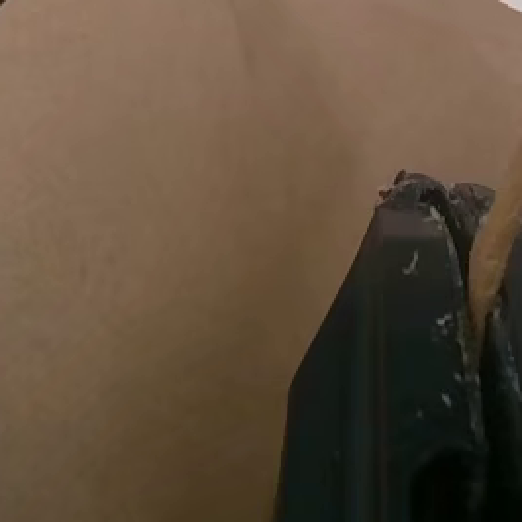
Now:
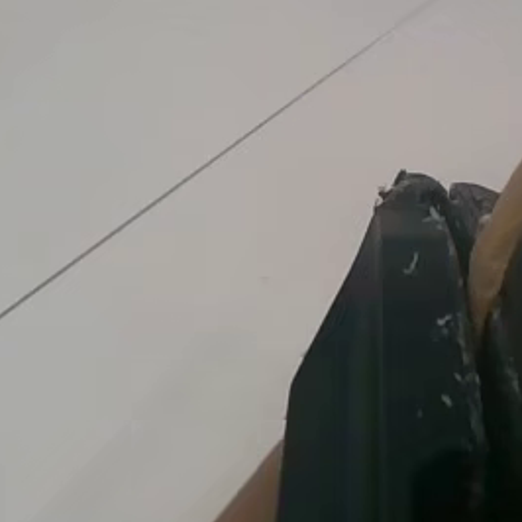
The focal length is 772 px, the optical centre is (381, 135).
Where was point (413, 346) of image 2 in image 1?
on the gripper
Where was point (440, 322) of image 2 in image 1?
on the gripper
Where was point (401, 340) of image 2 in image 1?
on the gripper
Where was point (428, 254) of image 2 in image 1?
on the gripper
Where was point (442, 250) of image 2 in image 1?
on the gripper
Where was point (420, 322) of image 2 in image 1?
on the gripper
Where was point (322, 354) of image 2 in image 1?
on the gripper
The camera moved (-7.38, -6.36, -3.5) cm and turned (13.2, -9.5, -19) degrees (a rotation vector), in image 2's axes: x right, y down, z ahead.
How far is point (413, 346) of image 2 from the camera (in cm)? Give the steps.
In image 1: it moves with the camera, so can't triangulate
Depth by eye: about 6.2 cm
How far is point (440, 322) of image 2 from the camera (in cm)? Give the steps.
In image 1: it moves with the camera, so can't triangulate
Depth by eye: about 6.4 cm
